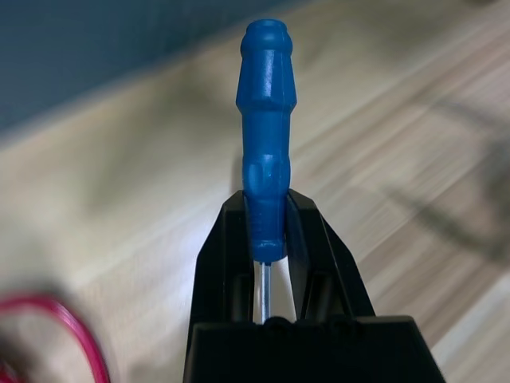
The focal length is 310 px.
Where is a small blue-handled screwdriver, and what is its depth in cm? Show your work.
Location: (266, 100)
Edges: (243, 168), (289, 172)
Size in pixels = sqrt((289 - 243)^2 + (172 - 168)^2) = 46 px
True size ≈ 1.8 cm
Distance from the camera = focal length * true size / size in pixels = 310 * 1.8 / 46 = 12.1 cm
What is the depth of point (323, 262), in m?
0.086
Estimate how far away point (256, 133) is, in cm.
11.6
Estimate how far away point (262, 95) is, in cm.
11.2
